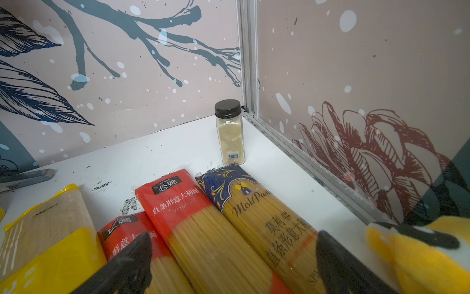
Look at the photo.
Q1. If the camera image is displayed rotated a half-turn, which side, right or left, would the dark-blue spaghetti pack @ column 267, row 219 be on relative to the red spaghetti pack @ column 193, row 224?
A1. left

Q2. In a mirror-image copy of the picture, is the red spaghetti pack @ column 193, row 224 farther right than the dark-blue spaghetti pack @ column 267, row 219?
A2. yes

